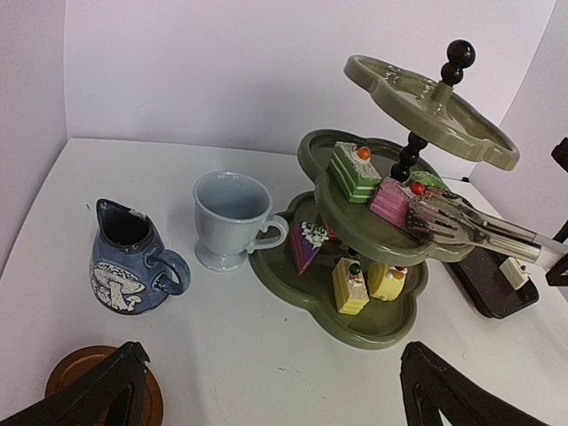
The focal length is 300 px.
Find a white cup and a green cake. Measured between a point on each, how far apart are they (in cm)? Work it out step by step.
White cup: pixel (233, 203), depth ≈ 35.8 cm
Green cake: pixel (358, 177), depth ≈ 27.9 cm
Difference across the image ≈ 13.0 cm
Depth difference = 35.8 − 27.9 = 7.9 cm
Straight-line distance = √(difference across the image² + depth difference²) = √(13.0² + 7.9²) = 15.2 cm
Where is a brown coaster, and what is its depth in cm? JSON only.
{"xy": [77, 363], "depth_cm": 21.0}
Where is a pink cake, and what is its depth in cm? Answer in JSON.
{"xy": [389, 204], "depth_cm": 28.1}
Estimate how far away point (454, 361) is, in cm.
32.5
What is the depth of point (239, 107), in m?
0.55
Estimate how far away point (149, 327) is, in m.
0.28
